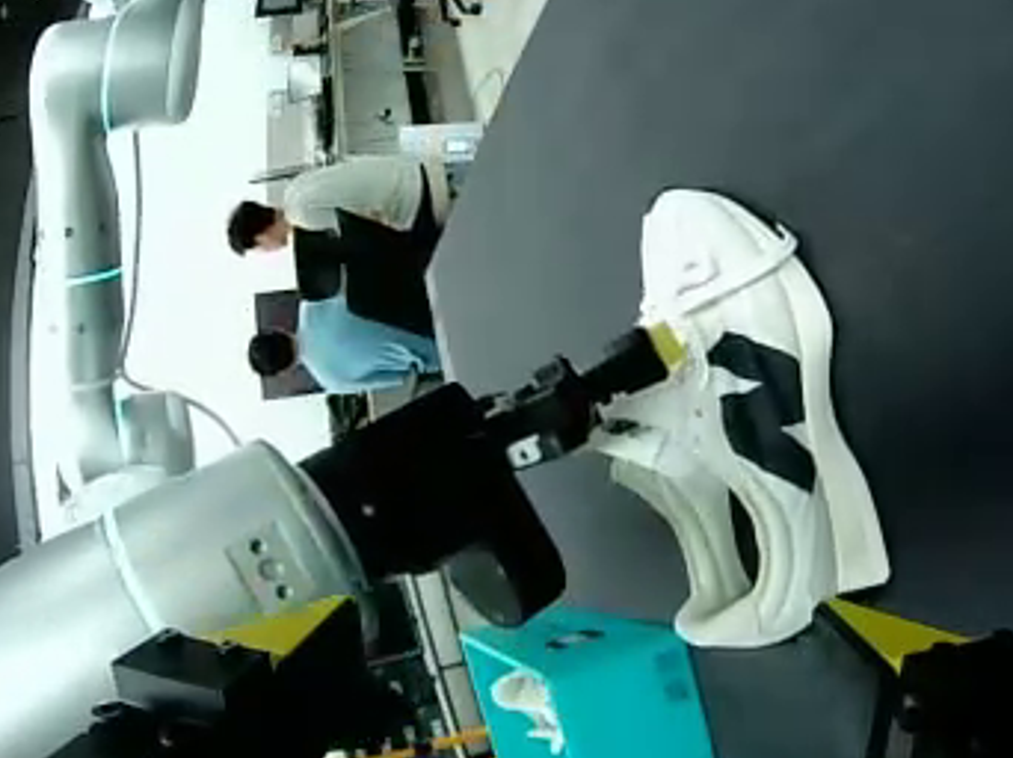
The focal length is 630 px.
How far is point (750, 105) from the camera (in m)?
0.377
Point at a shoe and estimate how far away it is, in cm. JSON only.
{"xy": [733, 448], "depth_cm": 32.3}
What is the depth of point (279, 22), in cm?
358.6
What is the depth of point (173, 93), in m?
0.451
